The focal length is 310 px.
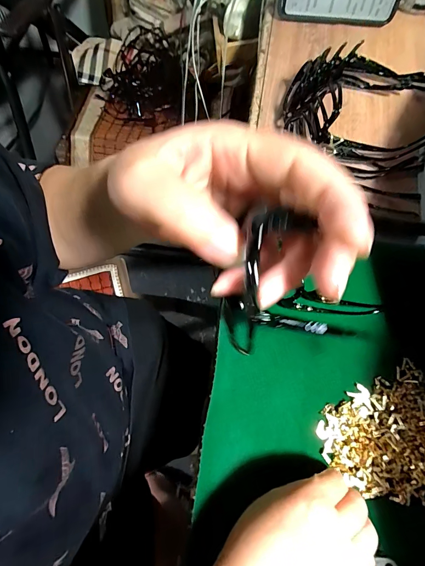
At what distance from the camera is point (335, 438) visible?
29.2cm

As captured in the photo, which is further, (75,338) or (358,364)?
(358,364)

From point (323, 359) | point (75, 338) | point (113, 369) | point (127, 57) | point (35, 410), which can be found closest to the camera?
point (35, 410)

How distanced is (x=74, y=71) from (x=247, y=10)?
55.2cm

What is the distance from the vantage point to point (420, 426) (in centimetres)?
28.7

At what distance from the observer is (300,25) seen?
0.414 m

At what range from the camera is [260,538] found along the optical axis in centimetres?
21.8

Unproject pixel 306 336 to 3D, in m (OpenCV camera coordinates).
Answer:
(0.097, 0.054, 0.316)

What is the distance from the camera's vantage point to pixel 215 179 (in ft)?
0.450

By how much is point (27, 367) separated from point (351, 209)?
224 mm

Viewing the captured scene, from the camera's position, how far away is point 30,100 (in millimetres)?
1216

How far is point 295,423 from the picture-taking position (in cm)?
29.9

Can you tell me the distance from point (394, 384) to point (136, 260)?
0.925 m

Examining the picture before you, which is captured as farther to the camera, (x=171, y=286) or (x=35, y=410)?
(x=171, y=286)

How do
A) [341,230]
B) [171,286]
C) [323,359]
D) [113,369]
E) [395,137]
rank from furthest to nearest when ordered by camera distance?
[171,286]
[395,137]
[113,369]
[323,359]
[341,230]

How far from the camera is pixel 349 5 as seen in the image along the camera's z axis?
40.5 centimetres

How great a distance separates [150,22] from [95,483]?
100.2 centimetres

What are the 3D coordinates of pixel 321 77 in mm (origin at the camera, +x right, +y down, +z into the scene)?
(133, -252, 359)

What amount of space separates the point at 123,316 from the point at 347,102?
1.375ft

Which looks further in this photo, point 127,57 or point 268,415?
point 127,57

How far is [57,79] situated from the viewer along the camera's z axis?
1130 millimetres

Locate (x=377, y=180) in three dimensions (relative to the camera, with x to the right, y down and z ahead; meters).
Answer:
(0.204, -0.127, 0.371)

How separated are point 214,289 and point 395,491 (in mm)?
281
